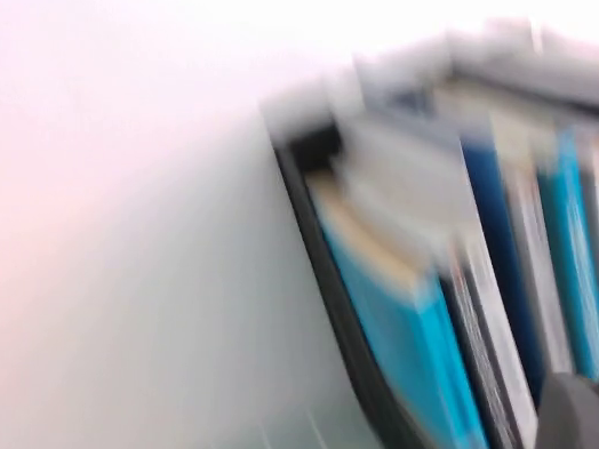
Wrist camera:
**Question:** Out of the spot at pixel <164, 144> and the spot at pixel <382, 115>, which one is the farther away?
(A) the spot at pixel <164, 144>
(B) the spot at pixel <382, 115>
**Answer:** A

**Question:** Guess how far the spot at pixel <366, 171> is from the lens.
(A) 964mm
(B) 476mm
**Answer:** B

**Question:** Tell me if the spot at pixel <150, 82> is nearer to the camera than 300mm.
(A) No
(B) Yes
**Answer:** A

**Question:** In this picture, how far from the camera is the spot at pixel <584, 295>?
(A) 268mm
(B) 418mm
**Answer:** B

